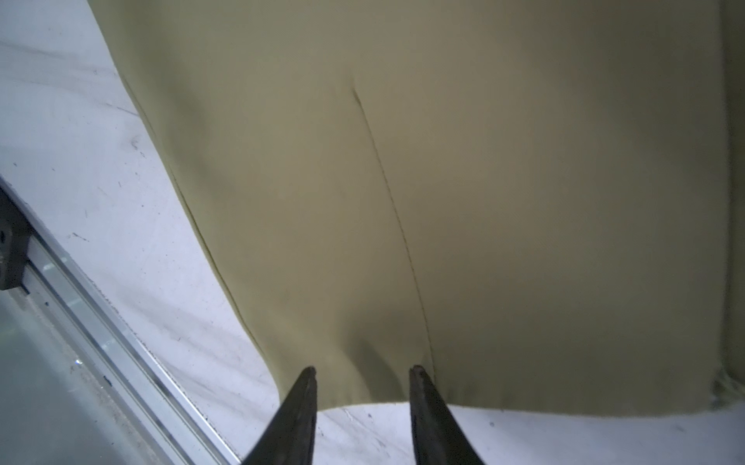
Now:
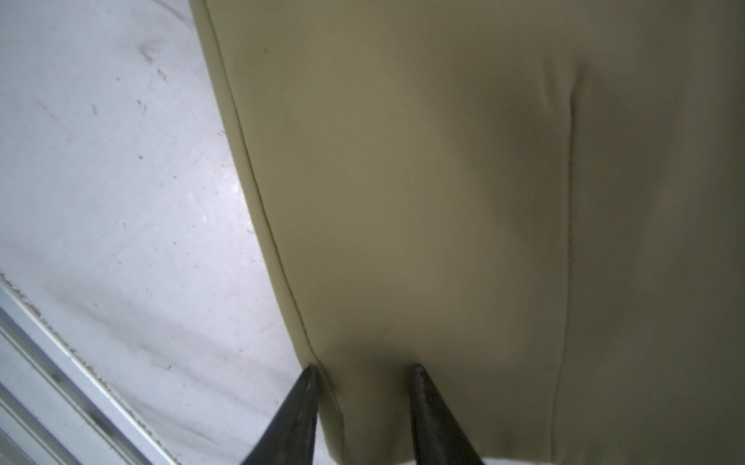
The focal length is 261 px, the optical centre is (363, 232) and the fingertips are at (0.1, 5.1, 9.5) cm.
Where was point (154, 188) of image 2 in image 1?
[151, 223]
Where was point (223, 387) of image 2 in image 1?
[208, 350]
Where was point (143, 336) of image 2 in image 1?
[163, 319]
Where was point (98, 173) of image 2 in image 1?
[127, 220]
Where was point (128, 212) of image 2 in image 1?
[143, 240]
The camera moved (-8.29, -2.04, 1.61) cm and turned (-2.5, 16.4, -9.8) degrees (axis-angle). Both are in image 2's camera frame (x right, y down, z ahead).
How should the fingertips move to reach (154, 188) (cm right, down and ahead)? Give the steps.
Same point in image 1: (151, 223)
Lens distortion: small
Corrected for the turn = (151, 223) rotated by (2.5, -16.4, 9.8) degrees = (-10, 149)
Disparity in x = -10 - 154 = -164 px
Pixels from centre = -10 - 363 = -373 px
Depth = (focal length × move right - pixels from centre × move ahead) / disparity = (261 × (-8.29) - (-373) × 1.61) / (-164) = (-2163.69 - (-600.53)) / (-164) = -1563.16 / (-164) = 9.5 cm
Right of the camera = (x - centre x) × depth / focal length = (154 - 363) × 9.5 / 261 = -7.6 cm
Down from the camera = (y - centre y) × depth / focal length = (188 - 232) × 9.5 / 261 = -1.6 cm
Offset = (right, down, depth) - fingertips = (-7.6, -1.6, 9.5) - (0.1, 5.1, 9.5) = (-7.7, -6.7, 0.0) cm
Between the fingers? no
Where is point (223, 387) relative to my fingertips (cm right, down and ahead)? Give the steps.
Same point in image 1: (208, 350)
Lens distortion: small
Corrected for the turn = (208, 350) rotated by (2.5, -16.4, 9.8) degrees = (63, 324)
Disparity in x = 63 - 223 = -160 px
Pixels from centre = 63 - 363 = -300 px
Depth = (focal length × move right - pixels from centre × move ahead) / disparity = (261 × (-8.29) - (-300) × 1.61) / (-160) = (-2163.69 - (-483)) / (-160) = -1680.69 / (-160) = 10.5 cm
Right of the camera ≈ -5.7 cm
Down from the camera ≈ 5.9 cm
Offset = (right, down, depth) - fingertips = (-5.7, 5.9, 10.5) - (0.1, 5.1, 9.5) = (-5.8, 0.8, 1.0) cm
Between the fingers? no
